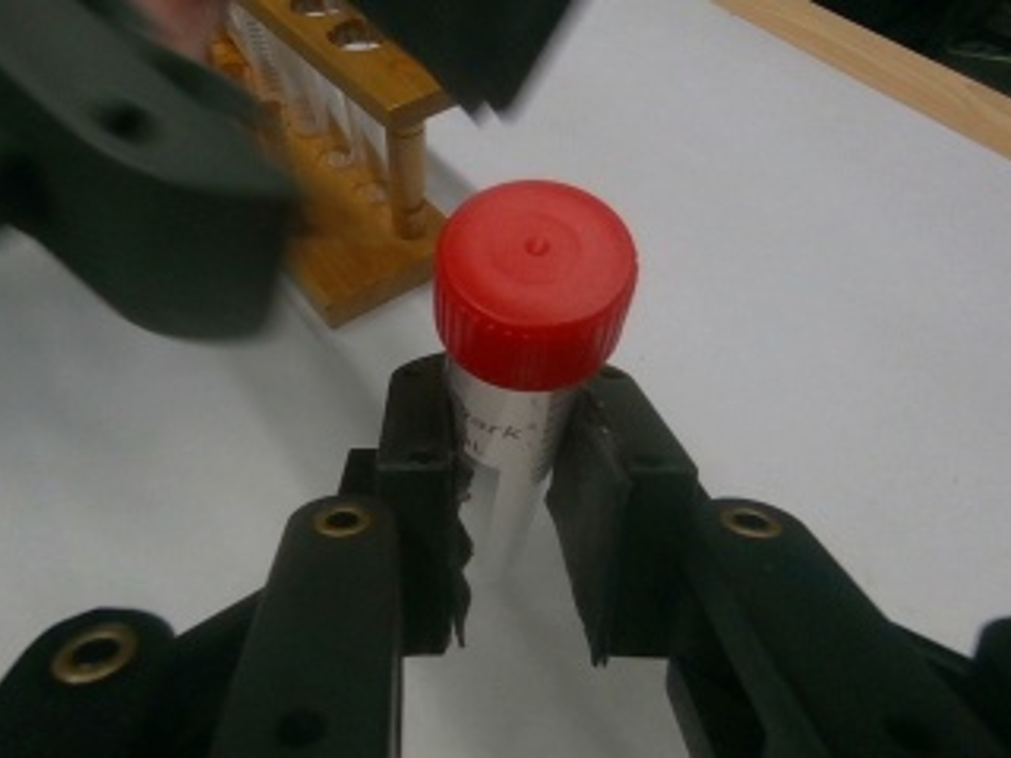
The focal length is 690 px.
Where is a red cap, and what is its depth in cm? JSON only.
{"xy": [535, 257], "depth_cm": 6.2}
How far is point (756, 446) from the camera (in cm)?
24.3
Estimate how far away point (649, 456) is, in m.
0.075
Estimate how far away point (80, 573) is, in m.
0.214
